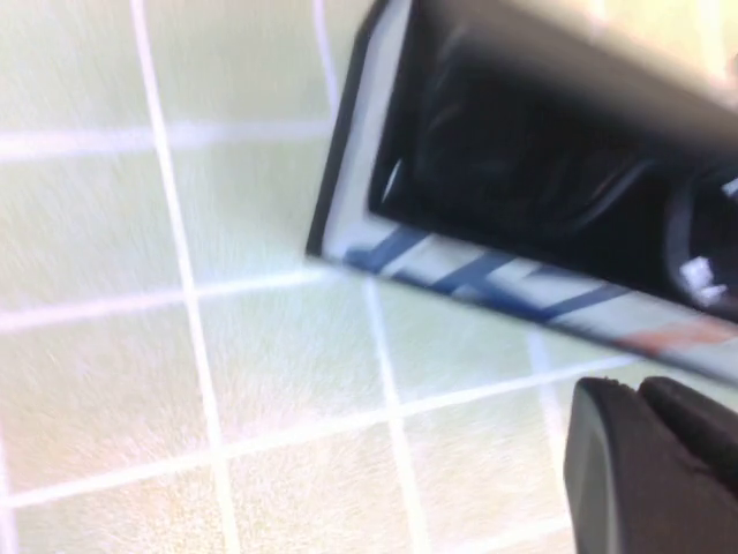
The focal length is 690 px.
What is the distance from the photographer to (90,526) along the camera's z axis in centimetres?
16.5

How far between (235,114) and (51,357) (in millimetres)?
80

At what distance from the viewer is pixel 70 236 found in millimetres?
175

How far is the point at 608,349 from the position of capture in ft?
0.70

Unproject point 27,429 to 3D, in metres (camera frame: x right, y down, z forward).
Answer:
(-0.079, 0.034, 0.165)

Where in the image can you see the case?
(496, 283)

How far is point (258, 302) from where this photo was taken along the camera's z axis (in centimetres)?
18.6

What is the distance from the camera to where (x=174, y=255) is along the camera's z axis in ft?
0.60

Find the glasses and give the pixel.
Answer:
[519,173]

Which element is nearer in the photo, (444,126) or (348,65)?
(444,126)

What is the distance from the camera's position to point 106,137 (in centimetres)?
18.2

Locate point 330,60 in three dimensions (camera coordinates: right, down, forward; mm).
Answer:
(-10, -67, 206)

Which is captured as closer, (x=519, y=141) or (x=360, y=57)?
(x=519, y=141)

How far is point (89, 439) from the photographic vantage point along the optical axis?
0.17 metres

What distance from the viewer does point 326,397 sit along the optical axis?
0.19 metres

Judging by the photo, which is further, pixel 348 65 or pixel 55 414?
pixel 348 65

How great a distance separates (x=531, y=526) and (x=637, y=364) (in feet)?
0.20

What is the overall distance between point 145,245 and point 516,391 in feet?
0.36
